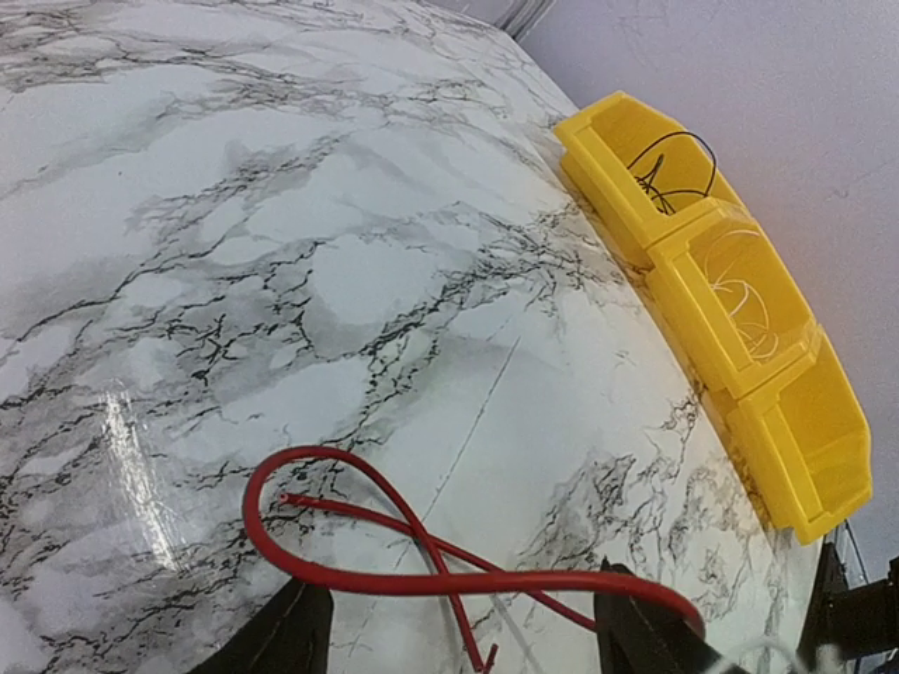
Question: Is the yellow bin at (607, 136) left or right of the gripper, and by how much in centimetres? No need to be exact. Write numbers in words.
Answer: Right: twelve centimetres.

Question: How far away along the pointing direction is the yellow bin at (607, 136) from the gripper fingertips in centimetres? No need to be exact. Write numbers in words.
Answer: Thirty-four centimetres.

